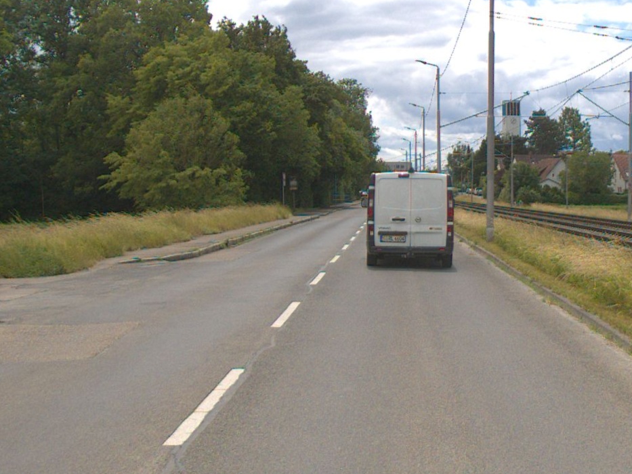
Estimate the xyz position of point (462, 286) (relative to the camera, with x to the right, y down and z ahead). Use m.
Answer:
(2.48, 0.81, 18.49)

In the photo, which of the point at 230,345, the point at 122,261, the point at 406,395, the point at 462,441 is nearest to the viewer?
the point at 462,441

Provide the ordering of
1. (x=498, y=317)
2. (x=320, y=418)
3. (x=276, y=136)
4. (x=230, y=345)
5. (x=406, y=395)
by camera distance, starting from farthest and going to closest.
(x=276, y=136) → (x=498, y=317) → (x=230, y=345) → (x=406, y=395) → (x=320, y=418)

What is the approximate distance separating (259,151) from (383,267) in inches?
2302

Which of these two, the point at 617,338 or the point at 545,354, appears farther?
the point at 617,338

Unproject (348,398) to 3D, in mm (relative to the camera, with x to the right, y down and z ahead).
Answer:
(254, 1172, 8407)

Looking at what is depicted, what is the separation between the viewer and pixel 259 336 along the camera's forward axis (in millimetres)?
12000

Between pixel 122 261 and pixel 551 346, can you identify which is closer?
pixel 551 346

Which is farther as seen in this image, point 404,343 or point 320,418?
point 404,343

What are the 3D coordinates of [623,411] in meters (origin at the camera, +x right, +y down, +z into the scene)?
(2.22, 1.21, 7.79)

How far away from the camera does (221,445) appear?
6.88m

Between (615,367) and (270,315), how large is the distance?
5389 mm

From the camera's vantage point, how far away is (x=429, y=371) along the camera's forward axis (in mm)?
9595

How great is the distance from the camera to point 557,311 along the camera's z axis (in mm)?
14680

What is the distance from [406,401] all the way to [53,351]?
4.61m

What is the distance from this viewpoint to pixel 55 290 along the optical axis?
2003 centimetres

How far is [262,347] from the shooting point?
436 inches

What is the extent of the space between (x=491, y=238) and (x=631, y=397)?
77.2 ft

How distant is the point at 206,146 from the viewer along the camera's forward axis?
259ft

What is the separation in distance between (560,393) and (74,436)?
3.76 meters

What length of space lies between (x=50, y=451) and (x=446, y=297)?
33.7 feet

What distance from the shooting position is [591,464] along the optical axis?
634cm

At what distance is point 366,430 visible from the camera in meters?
7.21
